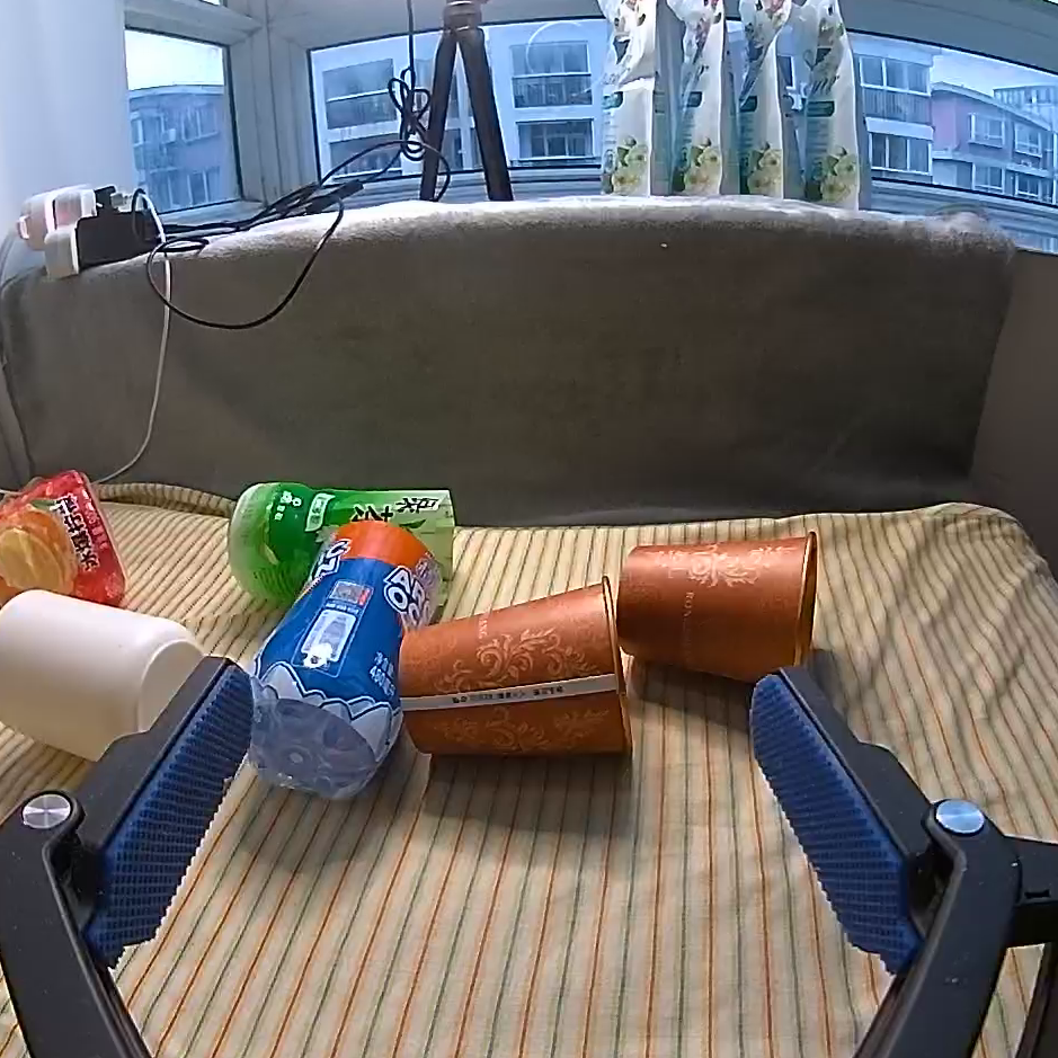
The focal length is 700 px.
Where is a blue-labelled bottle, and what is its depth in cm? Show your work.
Position in the image: (346, 659)
Endpoints: (268, 637), (398, 672)
Apparent size = √((398 − 268)² + (672 − 637)²) = 135 px
Physical size ≈ 5.2 cm
Distance = focal length × physical size ÷ apparent size = 700 × 5.2 ÷ 135 = 27.0 cm
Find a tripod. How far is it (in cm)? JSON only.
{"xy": [481, 101], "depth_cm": 49.1}
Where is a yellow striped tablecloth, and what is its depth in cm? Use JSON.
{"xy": [550, 897], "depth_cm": 20.8}
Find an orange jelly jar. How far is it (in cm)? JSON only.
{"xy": [41, 552], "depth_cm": 33.4}
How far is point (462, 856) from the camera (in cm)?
22.8
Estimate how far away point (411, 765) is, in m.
0.272
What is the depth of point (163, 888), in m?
0.072
